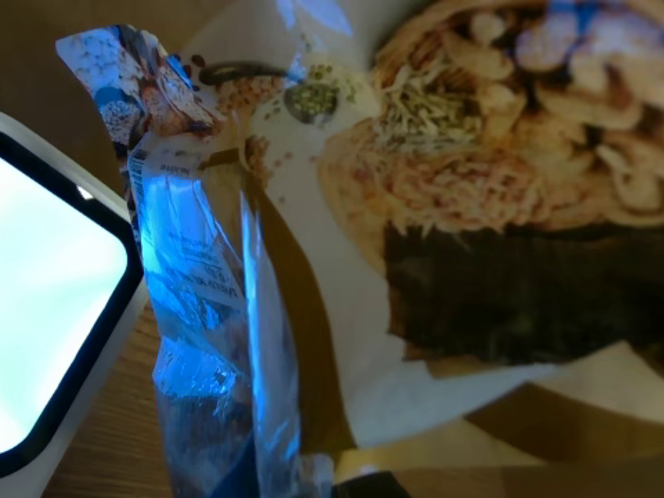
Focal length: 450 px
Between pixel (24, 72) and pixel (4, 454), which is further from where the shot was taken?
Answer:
Pixel (24, 72).
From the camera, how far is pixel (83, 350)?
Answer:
About 5.6 in.
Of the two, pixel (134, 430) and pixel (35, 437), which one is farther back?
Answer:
Pixel (134, 430).
